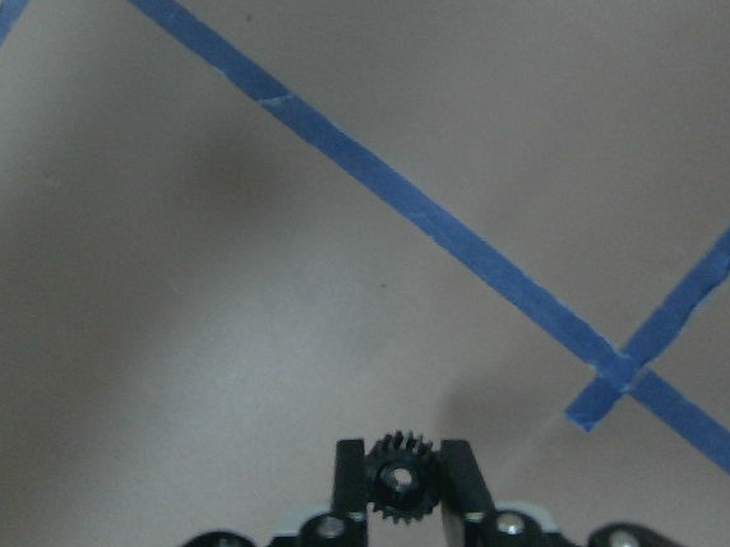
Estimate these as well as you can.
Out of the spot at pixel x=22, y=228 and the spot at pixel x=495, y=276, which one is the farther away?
spot at pixel x=22, y=228
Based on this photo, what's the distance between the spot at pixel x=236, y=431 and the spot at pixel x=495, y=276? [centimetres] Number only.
10.3
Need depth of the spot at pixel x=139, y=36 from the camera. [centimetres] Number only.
20.3
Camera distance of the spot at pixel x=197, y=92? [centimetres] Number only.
20.0
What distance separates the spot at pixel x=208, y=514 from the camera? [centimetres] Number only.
20.9
